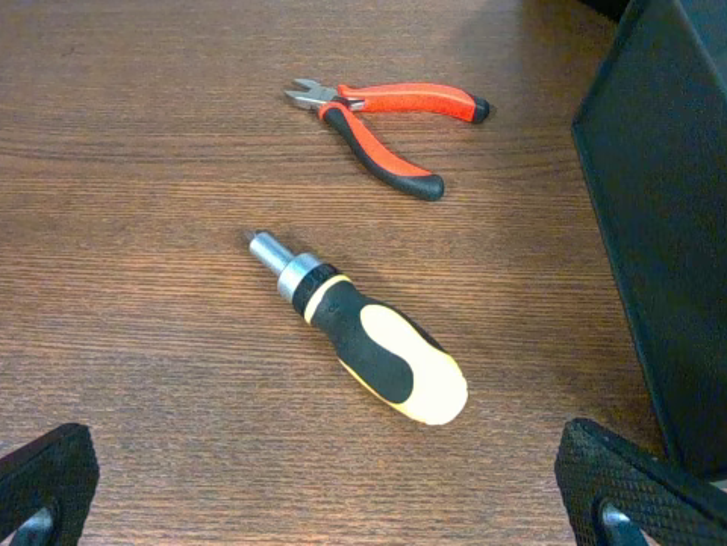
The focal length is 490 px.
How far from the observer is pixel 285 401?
195mm

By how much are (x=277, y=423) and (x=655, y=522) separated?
143 millimetres

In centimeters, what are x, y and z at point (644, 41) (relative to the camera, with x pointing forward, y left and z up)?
(21.1, -11.6, 9.6)

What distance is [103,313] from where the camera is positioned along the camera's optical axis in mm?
212

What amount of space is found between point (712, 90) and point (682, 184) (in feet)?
0.107

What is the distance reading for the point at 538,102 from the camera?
28.6 cm

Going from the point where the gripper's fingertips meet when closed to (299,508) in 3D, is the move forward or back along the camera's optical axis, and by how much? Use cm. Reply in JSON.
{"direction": "forward", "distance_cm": 8.1}

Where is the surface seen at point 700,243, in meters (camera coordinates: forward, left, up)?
(0.177, -0.116, 0.010)

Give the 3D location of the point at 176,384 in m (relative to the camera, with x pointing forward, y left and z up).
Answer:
(0.197, 0.077, -0.046)

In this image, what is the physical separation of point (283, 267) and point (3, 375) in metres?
0.127

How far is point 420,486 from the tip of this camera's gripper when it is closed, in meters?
0.101

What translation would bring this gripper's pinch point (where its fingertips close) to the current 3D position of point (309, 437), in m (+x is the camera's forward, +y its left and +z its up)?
(0.093, 0.013, -0.029)

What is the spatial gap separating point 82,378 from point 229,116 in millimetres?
161

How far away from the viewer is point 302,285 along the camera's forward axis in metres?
0.196

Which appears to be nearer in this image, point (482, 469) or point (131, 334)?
point (482, 469)

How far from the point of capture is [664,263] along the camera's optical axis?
197mm

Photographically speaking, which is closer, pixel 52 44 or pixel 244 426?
pixel 244 426

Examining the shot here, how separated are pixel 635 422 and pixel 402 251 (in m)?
0.116

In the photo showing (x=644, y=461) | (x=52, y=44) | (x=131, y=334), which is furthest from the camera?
(x=52, y=44)

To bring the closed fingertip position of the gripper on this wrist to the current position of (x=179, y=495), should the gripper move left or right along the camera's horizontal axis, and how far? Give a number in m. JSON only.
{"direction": "left", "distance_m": 0.060}

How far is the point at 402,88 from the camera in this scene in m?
0.270

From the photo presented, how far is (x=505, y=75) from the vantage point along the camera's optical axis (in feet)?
0.974

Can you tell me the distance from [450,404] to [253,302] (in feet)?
0.315

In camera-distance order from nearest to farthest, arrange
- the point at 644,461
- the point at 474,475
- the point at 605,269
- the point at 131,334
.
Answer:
the point at 644,461 → the point at 474,475 → the point at 131,334 → the point at 605,269

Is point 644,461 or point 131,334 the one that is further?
point 131,334

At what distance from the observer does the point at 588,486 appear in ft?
0.287

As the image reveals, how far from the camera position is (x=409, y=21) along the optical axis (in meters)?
0.323
